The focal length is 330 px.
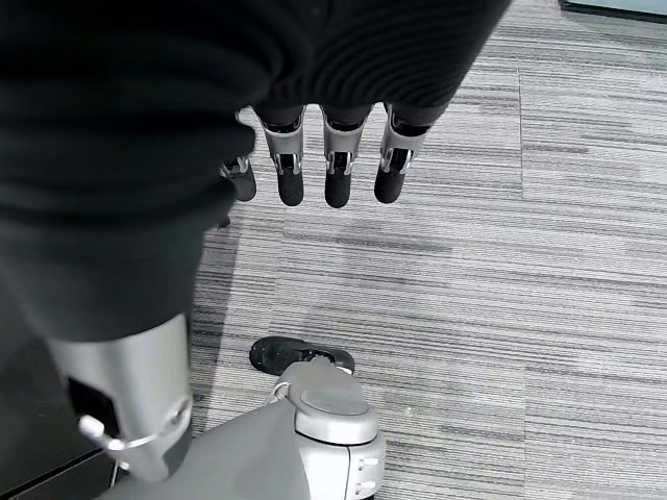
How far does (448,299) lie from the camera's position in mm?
589

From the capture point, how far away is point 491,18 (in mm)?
61

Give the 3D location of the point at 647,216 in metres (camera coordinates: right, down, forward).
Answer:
(0.611, -0.092, 0.596)

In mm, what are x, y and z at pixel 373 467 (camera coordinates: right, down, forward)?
(46, 158, 259)

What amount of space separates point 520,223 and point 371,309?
32.0 centimetres

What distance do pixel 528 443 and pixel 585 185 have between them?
1.554 feet

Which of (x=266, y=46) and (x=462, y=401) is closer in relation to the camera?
(x=266, y=46)

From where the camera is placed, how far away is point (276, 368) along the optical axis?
1.835ft

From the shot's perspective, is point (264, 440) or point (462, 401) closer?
point (264, 440)

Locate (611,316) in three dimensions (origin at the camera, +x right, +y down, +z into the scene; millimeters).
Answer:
(512, 86, 565)

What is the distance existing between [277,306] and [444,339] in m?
0.304

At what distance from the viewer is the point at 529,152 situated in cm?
63.5

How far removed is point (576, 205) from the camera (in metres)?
0.608

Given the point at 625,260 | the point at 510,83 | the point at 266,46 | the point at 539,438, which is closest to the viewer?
the point at 266,46

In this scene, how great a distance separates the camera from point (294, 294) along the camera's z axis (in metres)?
0.617

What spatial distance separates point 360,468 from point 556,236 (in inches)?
22.47

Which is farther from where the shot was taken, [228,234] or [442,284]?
[228,234]

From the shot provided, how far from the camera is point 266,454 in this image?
218 mm

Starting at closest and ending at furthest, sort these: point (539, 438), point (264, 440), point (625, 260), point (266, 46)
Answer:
point (266, 46) < point (264, 440) < point (539, 438) < point (625, 260)

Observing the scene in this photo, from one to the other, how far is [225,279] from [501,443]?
0.555 metres

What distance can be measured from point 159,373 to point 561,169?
2.546ft

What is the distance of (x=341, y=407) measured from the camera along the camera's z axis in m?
0.272

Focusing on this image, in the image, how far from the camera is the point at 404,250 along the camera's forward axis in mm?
613
